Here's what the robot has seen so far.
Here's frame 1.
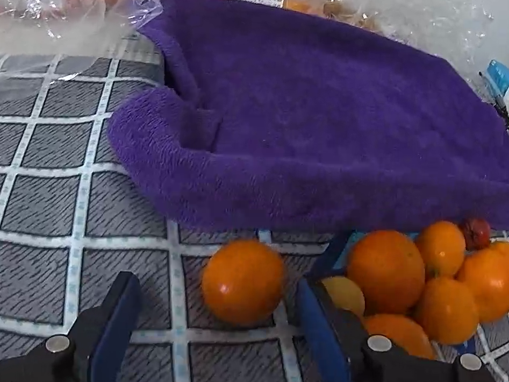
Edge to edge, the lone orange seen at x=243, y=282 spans 3.0 cm.
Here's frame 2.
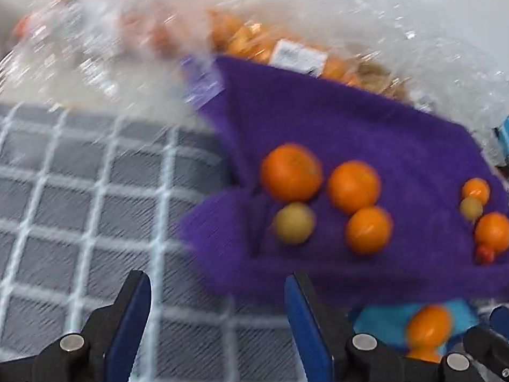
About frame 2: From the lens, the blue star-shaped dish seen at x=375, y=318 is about 19.0 cm away.
